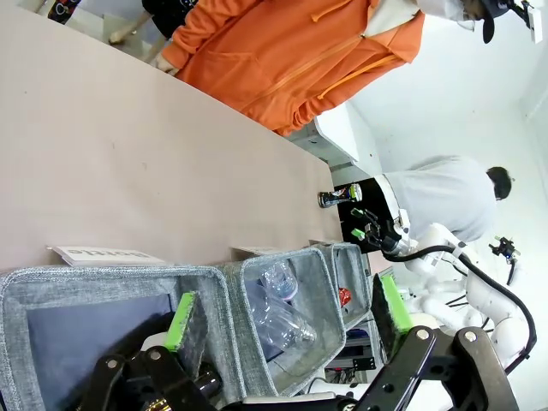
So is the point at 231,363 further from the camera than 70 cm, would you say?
nope
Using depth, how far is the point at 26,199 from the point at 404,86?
~343 cm
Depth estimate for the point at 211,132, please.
~57 cm
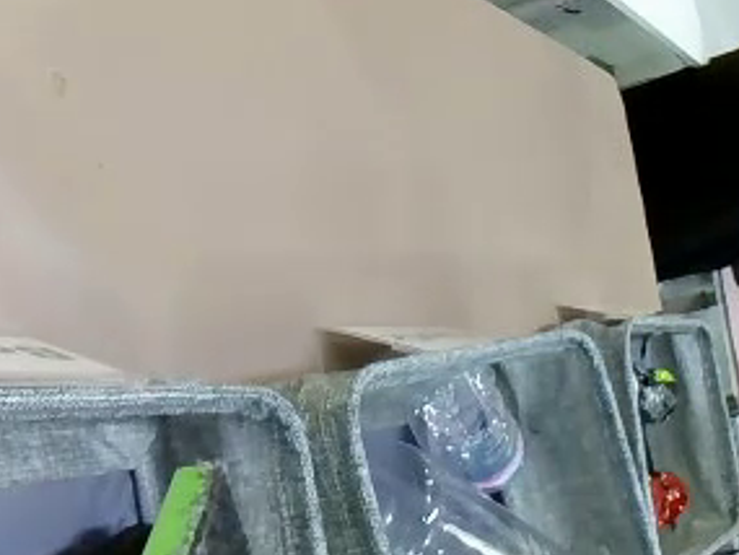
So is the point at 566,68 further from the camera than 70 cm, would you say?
yep
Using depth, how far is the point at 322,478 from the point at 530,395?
~28 cm
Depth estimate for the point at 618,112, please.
~110 cm
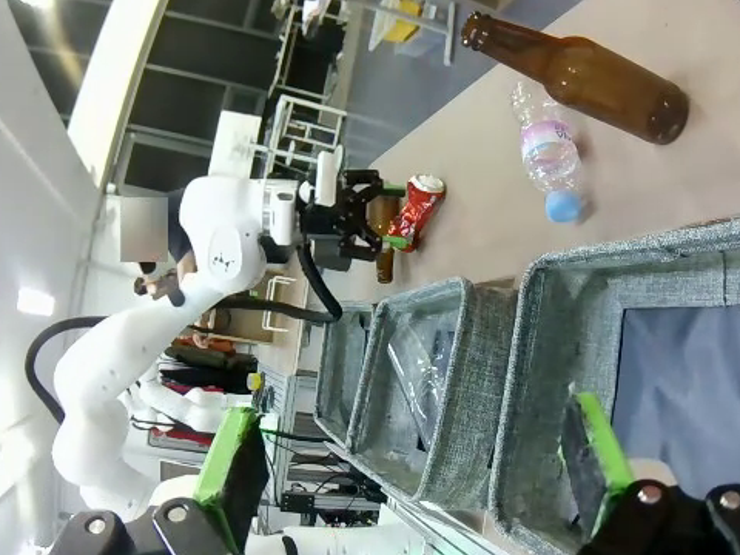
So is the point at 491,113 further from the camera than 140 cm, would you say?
nope
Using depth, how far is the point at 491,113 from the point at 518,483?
~49 cm
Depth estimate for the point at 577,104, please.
~38 cm
